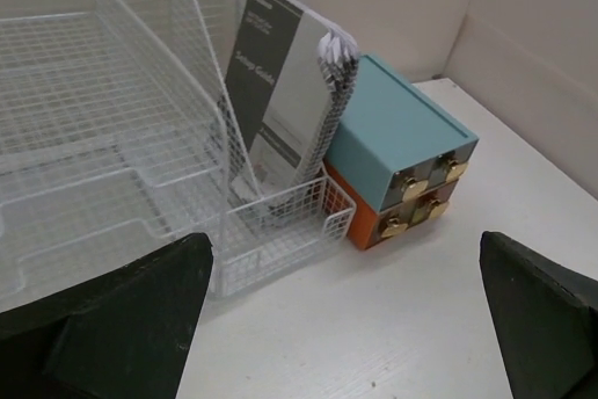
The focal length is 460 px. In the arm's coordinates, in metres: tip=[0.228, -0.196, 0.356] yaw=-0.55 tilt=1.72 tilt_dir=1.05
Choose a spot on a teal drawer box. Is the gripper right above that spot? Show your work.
Teal drawer box: at (396, 147)
Where the gripper would land: below the picture
Gap right in the picture ~ 0.096 m
Gap up in the picture ~ 0.336 m
Picture right, in the arm's axes = (cos(yaw), sin(yaw)) = (cos(-0.55), sin(-0.55)) = (0.853, -0.523)
Picture up, in the arm's axes = (-sin(yaw), cos(yaw)) = (0.523, 0.853)
Move = gap right * picture right + gap up * picture up = 0.096 * (0.853, -0.523) + 0.336 * (0.523, 0.853) = (0.258, 0.236) m
Goal = tip + move = (0.228, -0.196) + (0.258, 0.236) = (0.486, 0.040) m
Distance to move = sqrt(0.258**2 + 0.236**2) = 0.350 m
Lined up (within 0.02 m)? 0.350 >= 0.02, so no
